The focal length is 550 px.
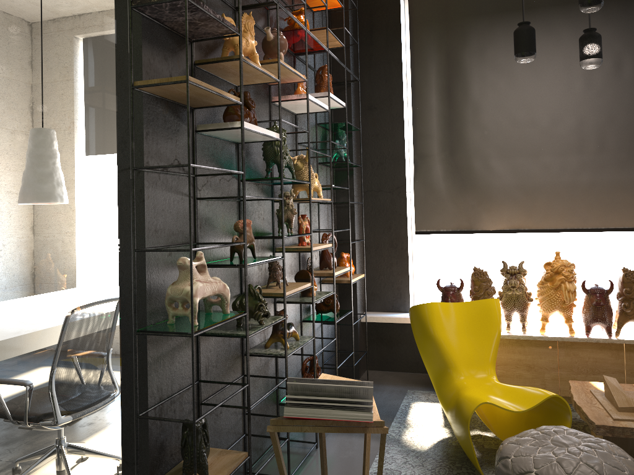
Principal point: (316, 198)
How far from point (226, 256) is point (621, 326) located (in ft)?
9.93

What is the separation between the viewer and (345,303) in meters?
5.06

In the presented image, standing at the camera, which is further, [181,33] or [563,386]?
[563,386]

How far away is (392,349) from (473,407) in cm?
215

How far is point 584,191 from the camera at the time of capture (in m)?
4.73

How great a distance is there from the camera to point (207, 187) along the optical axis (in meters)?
2.84

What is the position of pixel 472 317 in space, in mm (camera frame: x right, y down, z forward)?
(1078, 833, 3807)

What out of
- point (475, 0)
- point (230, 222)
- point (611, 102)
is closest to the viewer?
point (230, 222)

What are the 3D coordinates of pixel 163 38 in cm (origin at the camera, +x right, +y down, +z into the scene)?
(-70, -73, 250)

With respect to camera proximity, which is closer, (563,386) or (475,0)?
(563,386)

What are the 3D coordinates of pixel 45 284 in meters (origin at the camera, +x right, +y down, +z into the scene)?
(-0.93, 0.30, 1.88)

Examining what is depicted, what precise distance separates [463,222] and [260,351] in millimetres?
2596

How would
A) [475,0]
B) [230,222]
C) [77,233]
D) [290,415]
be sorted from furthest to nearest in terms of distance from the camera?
[475,0] > [230,222] > [290,415] > [77,233]

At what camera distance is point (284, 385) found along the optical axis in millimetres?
3751

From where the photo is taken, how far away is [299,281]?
3740 mm

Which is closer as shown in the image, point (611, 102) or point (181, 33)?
point (181, 33)

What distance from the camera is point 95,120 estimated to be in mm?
2151

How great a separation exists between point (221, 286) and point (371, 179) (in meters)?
3.03

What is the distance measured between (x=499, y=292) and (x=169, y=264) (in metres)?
2.91

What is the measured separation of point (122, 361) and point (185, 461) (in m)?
0.50

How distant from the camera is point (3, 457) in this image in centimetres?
170

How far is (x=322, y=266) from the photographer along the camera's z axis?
4.25 m

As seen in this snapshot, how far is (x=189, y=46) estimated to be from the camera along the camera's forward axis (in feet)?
8.93
